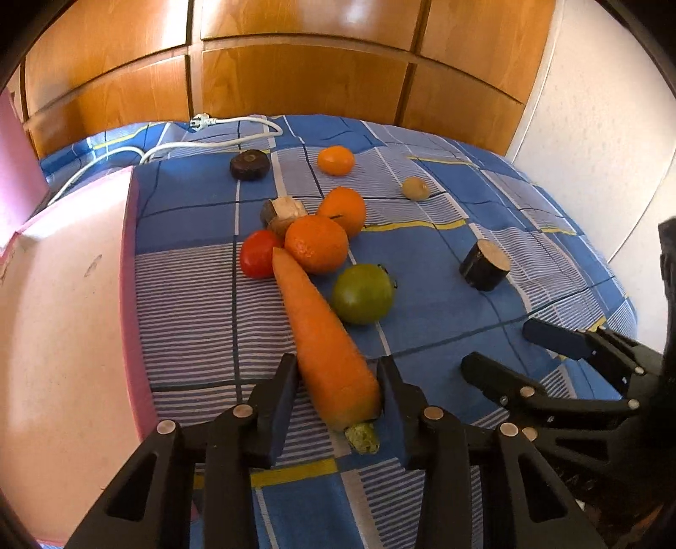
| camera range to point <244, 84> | 29.8 cm |
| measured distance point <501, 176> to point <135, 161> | 58.7 cm |
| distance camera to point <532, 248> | 23.1 cm |
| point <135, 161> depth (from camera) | 24.3 cm |
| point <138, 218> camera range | 17.2 cm |
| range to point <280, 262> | 13.8 cm |
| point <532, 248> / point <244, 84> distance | 47.5 cm |
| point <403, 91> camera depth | 37.4 cm |
